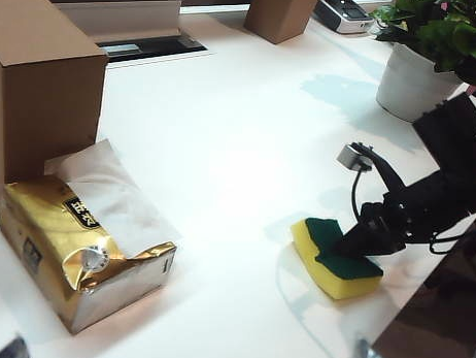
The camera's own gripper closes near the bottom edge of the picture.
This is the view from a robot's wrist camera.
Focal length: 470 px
Query: Please say if the tissue pack at (86, 249) is on the left or right of the tool.
Result: For the tissue pack at (86, 249), it's left.
Query: Forward gap along the gripper's pointing direction between gripper tips and the tissue pack at (86, 249)?
Result: 23.8 cm from the fingertips.
